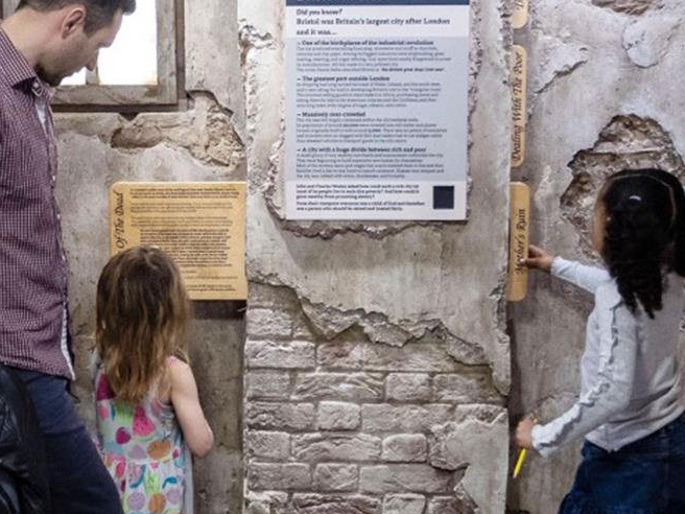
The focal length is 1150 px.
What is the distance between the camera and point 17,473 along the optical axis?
7.44ft

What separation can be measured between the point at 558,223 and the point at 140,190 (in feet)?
3.58

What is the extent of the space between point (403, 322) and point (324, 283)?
22cm

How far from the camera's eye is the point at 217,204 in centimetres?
302

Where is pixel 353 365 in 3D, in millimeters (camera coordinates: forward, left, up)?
(2941, -27, -274)

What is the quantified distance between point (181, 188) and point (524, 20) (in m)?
0.97

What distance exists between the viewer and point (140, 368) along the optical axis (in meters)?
2.72

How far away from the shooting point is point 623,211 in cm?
257

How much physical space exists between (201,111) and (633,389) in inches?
50.9

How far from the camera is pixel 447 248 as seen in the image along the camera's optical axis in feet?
9.51

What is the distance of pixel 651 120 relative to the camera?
9.73 ft

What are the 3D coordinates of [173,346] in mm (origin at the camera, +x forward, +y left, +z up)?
(2773, 409, -217)

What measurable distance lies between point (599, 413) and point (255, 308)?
0.87 metres

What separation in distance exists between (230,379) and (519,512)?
859 millimetres

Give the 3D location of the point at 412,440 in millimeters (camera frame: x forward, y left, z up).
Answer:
(2968, -178, -467)

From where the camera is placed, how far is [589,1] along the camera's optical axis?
9.61ft

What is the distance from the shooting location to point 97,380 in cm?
281

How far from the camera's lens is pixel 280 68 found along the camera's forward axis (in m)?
2.81
